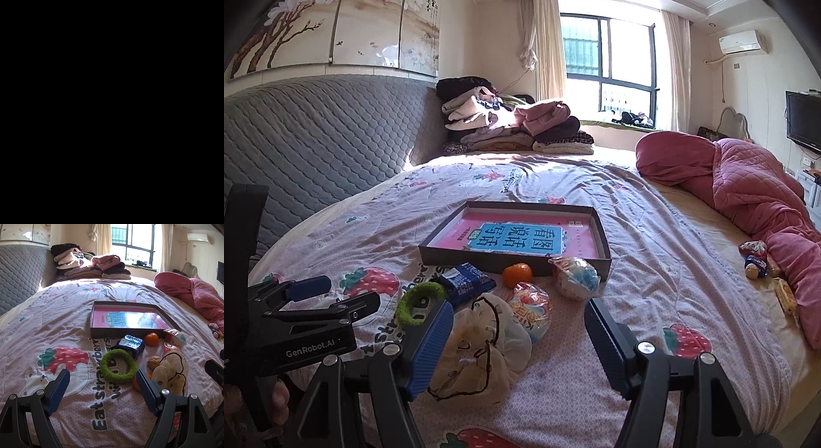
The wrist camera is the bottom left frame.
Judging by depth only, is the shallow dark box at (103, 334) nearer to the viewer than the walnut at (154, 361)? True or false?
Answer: False.
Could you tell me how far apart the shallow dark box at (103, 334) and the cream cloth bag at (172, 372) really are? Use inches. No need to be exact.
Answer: 8 inches.
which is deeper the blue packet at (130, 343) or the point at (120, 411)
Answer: The blue packet at (130, 343).
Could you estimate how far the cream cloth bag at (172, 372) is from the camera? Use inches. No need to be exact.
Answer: 7 inches.
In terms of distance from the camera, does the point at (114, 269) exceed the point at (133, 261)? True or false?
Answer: False.
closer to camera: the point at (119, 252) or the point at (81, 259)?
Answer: The point at (81, 259).
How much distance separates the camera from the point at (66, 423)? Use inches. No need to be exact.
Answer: 5 inches.
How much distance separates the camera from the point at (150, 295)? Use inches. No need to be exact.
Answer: 27 inches.
